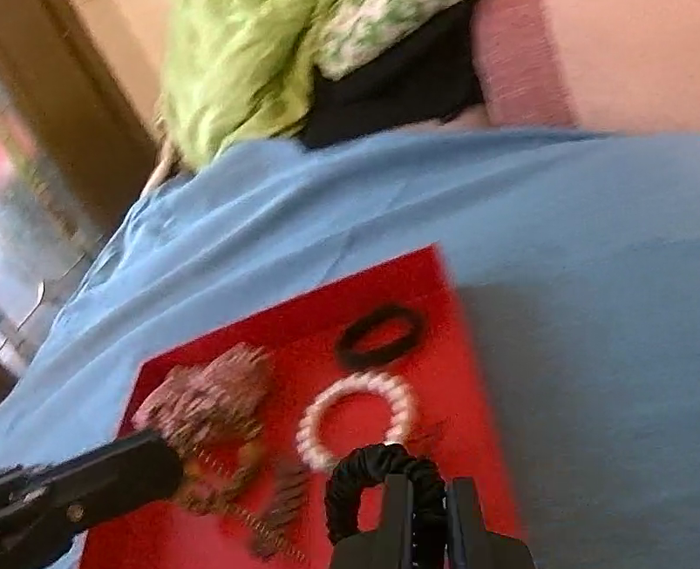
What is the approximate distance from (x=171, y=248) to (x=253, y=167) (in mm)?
149

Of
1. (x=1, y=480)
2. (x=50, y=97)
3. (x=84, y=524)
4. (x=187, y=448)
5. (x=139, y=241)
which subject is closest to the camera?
(x=84, y=524)

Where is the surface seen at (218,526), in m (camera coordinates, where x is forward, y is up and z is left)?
(0.270, -0.132, 0.077)

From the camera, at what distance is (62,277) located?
40.67 inches

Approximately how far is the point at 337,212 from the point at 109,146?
85.0cm

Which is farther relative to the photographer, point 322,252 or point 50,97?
point 50,97

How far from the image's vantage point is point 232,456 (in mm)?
309

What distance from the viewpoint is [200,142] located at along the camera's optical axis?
702mm

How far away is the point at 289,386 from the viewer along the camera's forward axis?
33.9cm

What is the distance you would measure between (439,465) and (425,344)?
0.090 m

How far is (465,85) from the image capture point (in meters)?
0.584

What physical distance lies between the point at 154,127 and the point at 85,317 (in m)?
0.730

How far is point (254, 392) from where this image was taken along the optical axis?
0.327 metres

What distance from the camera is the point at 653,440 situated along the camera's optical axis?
198 millimetres

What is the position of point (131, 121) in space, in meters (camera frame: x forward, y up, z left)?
(1.141, 0.388, 0.517)

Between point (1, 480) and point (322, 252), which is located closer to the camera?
point (1, 480)

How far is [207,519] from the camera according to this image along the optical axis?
0.278 m
